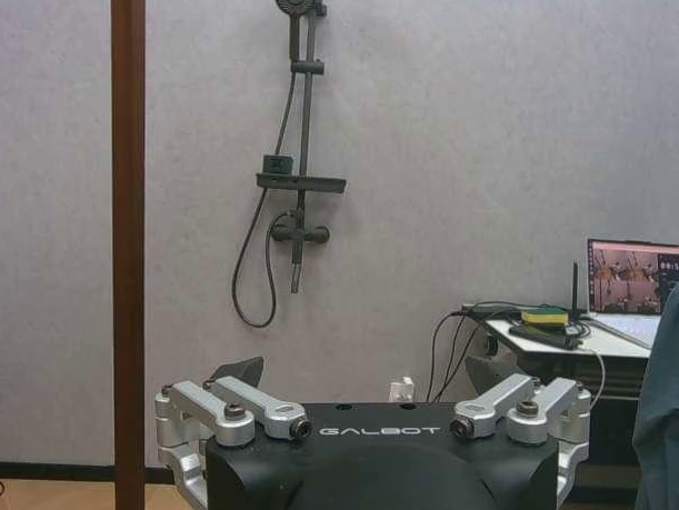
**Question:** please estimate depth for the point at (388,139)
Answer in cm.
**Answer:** 148.9

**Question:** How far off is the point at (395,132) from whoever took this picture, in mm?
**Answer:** 1487

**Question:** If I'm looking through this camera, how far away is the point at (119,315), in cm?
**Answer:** 73.8

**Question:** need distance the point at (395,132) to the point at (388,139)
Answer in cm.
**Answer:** 3.1

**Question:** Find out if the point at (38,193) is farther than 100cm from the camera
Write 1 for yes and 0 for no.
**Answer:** 1

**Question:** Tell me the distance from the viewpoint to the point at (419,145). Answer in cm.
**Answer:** 149.3

